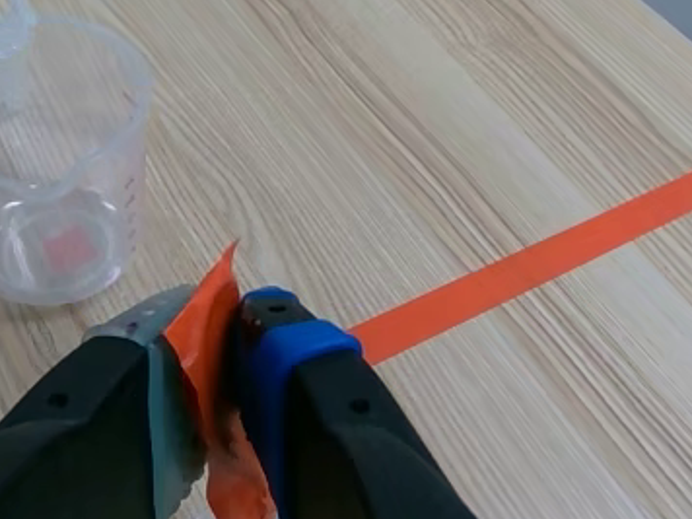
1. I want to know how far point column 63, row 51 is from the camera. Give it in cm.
I'd estimate 31.8 cm.
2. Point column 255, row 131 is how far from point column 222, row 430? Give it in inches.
I get 11.0 in.
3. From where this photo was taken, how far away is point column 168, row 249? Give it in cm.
The camera is 34.0 cm from point column 168, row 249.
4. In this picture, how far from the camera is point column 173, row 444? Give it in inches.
About 4.5 in from the camera.
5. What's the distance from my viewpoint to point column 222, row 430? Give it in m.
Roughly 0.125 m.
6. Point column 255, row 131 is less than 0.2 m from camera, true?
Nope.
